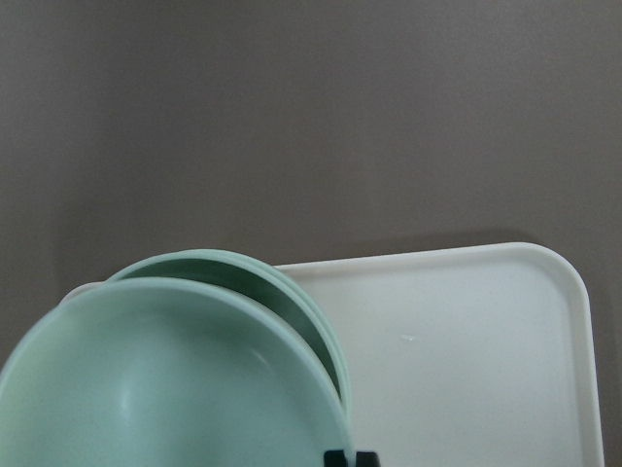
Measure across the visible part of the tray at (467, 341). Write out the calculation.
True size: about 12.9 cm
Edges: (351, 374), (593, 350)
Size in pixels = sqrt((593 - 351)^2 + (374 - 350)^2) = 243 px
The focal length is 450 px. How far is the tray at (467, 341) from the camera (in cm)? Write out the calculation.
Distance from the camera = focal length * true size / size in pixels = 450 * 12.9 / 243 = 23.9 cm
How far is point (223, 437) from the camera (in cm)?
20.4
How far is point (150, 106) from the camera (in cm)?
27.5
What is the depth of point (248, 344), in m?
0.21
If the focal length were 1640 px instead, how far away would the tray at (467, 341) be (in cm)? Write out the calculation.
Distance from the camera = focal length * true size / size in pixels = 1640 * 12.9 / 243 = 87.1 cm
